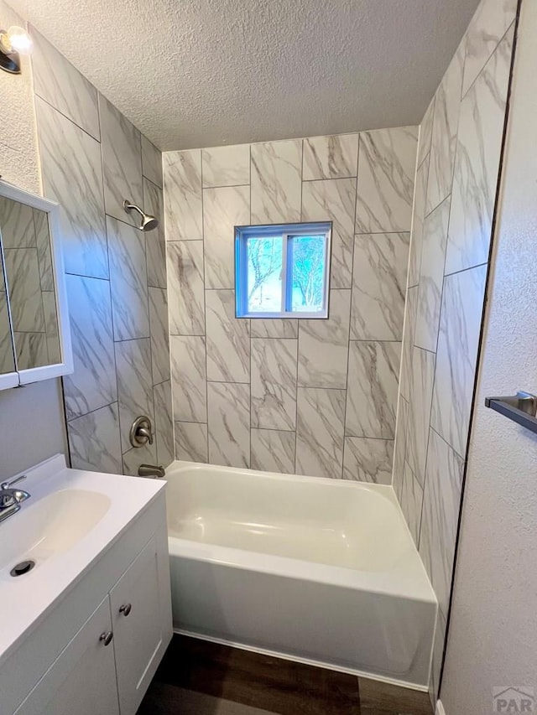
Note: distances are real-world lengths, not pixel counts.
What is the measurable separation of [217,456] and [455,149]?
2118 mm

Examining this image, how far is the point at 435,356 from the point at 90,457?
1624 millimetres

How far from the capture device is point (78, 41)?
3.79ft

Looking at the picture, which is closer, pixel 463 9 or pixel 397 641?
pixel 463 9

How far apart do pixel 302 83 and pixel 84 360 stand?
157 cm

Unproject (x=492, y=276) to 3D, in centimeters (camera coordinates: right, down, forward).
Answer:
(64, -23, 86)

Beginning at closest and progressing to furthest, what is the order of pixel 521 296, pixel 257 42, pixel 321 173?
pixel 521 296 → pixel 257 42 → pixel 321 173

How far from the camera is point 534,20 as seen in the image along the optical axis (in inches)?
27.9

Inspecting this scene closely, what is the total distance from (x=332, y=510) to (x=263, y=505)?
47cm

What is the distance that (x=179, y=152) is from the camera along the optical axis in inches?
75.5

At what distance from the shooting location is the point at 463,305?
1.03 metres

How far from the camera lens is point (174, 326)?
2092mm

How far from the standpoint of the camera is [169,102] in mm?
1472

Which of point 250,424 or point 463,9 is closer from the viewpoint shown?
point 463,9

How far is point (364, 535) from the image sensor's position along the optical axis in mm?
1848

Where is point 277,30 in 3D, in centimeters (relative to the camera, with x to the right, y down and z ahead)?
(3, -119, 110)

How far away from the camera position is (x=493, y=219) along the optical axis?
2.84ft

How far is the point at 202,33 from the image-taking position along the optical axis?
111cm

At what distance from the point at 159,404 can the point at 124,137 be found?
1.53m

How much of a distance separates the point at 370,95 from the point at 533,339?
140 centimetres

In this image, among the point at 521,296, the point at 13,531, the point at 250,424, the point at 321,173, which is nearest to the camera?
the point at 521,296

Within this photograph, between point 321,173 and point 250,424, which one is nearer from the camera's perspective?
point 321,173

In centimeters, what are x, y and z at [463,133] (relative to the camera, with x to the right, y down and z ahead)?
(70, -80, 109)
